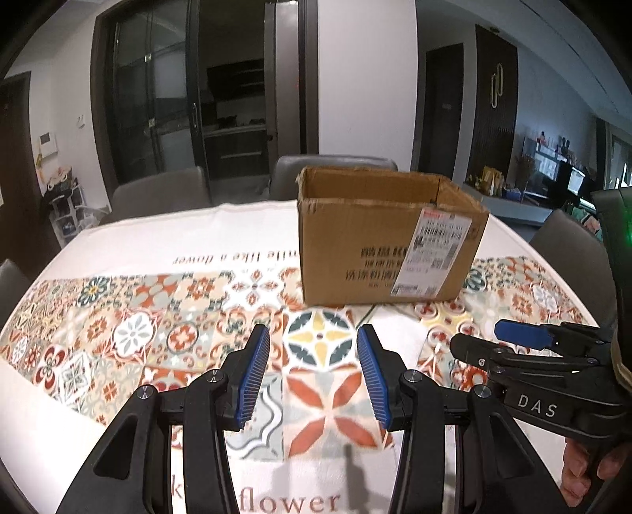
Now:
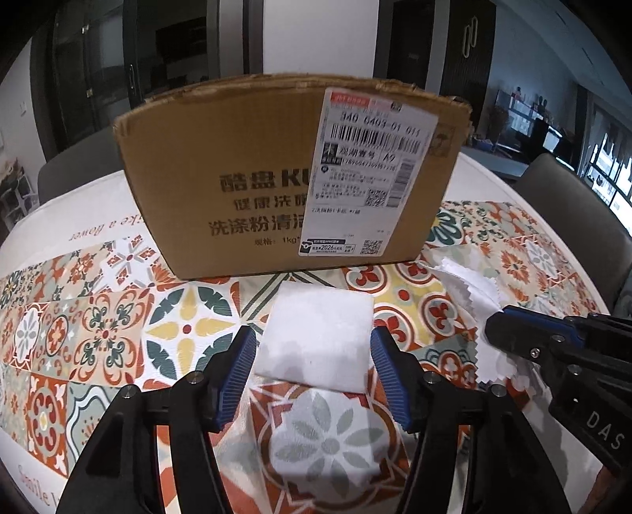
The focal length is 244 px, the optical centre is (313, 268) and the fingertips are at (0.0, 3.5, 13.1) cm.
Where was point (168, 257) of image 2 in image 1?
[306, 291]
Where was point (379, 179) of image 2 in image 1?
[439, 254]
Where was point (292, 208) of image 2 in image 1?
[394, 267]
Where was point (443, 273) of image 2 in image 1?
[471, 309]
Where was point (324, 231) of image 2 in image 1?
[407, 281]
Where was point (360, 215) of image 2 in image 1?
[427, 273]
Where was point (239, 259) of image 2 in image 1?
[356, 295]
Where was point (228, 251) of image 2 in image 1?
[351, 290]
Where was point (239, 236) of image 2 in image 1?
[361, 281]
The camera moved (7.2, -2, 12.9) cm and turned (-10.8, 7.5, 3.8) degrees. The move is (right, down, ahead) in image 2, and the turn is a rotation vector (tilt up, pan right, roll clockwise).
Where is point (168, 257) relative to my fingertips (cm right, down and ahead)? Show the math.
In image 1: (306, 291)
Lens distortion: too large to triangulate
Depth ≈ 17.3 cm
Right of the camera ≈ -11.8 cm
Down from the camera ≈ -0.9 cm
Offset = (right, down, depth) - fingertips = (-11.8, -0.9, 17.3) - (0.0, 3.5, 13.1) = (-11.8, -4.4, 4.2) cm
Would closing now pinch that exact spot? no
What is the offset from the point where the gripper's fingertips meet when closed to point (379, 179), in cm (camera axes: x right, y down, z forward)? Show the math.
In image 1: (439, 254)
Lens distortion: too large to triangulate
Depth ≈ 14.9 cm
Right of the camera ≈ 4.4 cm
Down from the camera ≈ -5.9 cm
Offset = (right, down, depth) - fingertips = (4.4, -5.9, 14.9) - (0.0, 3.5, 13.1) = (4.4, -9.4, 1.8) cm
Would closing now pinch that exact spot? no
